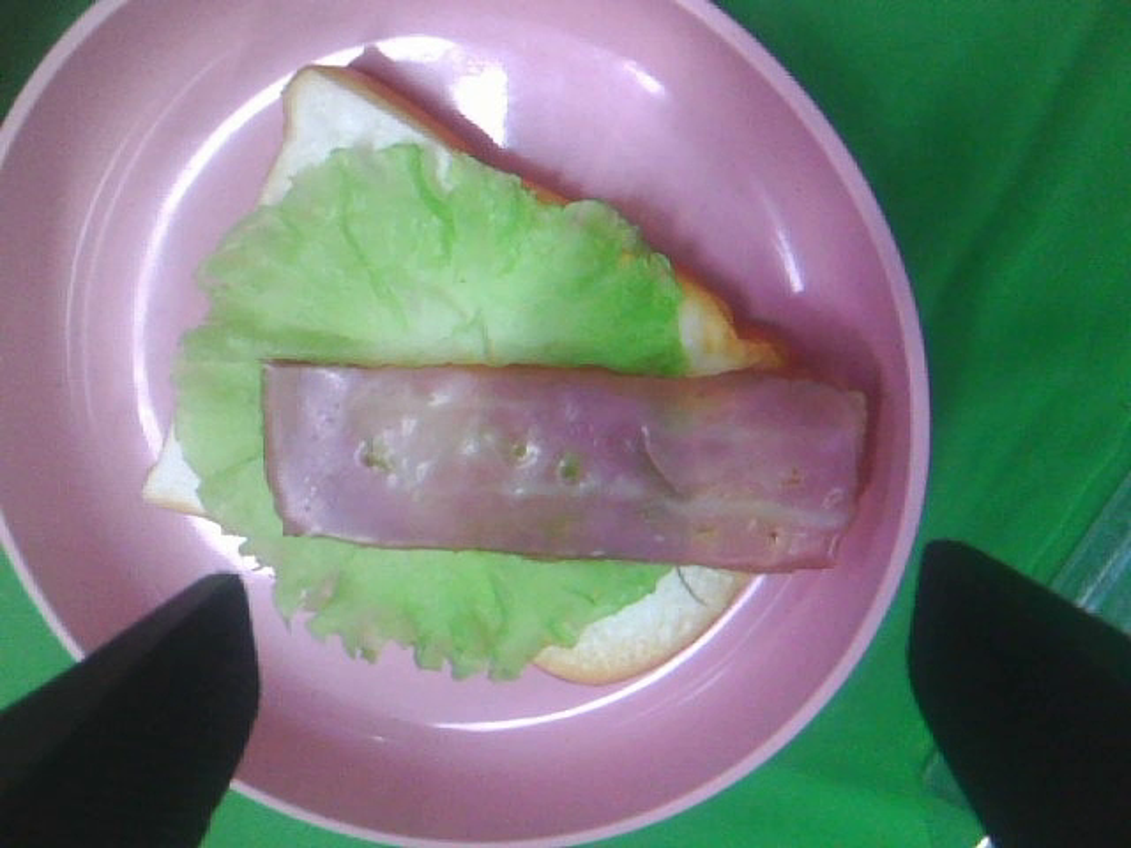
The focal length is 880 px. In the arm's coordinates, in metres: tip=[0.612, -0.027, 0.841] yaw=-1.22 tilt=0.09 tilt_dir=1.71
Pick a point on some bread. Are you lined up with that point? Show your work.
Bread: pixel (340, 106)
Going straight down, the gripper lands at: (587, 437)
Error right in the image ≈ -0.050 m
Error up in the image ≈ 0.063 m
Image right, in the arm's axes = (cos(yaw), sin(yaw)) = (cos(-1.22), sin(-1.22)) = (0.344, -0.939)
Image up, in the arm's axes = (-sin(yaw), cos(yaw)) = (0.939, 0.344)
Move = error right * image right + error up * image up = -0.050 * (0.344, -0.939) + 0.063 * (0.939, 0.344) = (0.042, 0.069) m
Target = tip + move = (0.612, -0.027) + (0.042, 0.069) = (0.654, 0.042) m
Distance to move = sqrt(0.042^2 + 0.069^2) = 0.081 m
Lined up (within 0.02 m)? 0.081 >= 0.02, so no
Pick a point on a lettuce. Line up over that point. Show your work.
Lettuce: pixel (394, 257)
Going straight down, the gripper lands at: (587, 437)
Error right in the image ≈ -0.040 m
Error up in the image ≈ 0.035 m
Image right, in the arm's axes = (cos(yaw), sin(yaw)) = (cos(-1.22), sin(-1.22)) = (0.344, -0.939)
Image up, in the arm's axes = (-sin(yaw), cos(yaw)) = (0.939, 0.344)
Move = error right * image right + error up * image up = -0.040 * (0.344, -0.939) + 0.035 * (0.939, 0.344) = (0.019, 0.050) m
Target = tip + move = (0.612, -0.027) + (0.019, 0.050) = (0.631, 0.023) m
Distance to move = sqrt(0.019^2 + 0.050^2) = 0.053 m
Lined up already (within 0.02 m)? 0.053 >= 0.02, so no
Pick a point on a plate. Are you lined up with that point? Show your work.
Plate: pixel (642, 105)
Going straight down, the gripper lands at: (587, 437)
Error right in the image ≈ 0.009 m
Error up in the image ≈ 0.065 m
Image right, in the arm's axes = (cos(yaw), sin(yaw)) = (cos(-1.22), sin(-1.22)) = (0.344, -0.939)
Image up, in the arm's axes = (-sin(yaw), cos(yaw)) = (0.939, 0.344)
Move = error right * image right + error up * image up = 0.009 * (0.344, -0.939) + 0.065 * (0.939, 0.344) = (0.064, 0.014) m
Target = tip + move = (0.612, -0.027) + (0.064, 0.014) = (0.676, -0.013) m
Distance to move = sqrt(0.064^2 + 0.014^2) = 0.066 m
Lined up (within 0.02 m)? 0.066 >= 0.02, so no
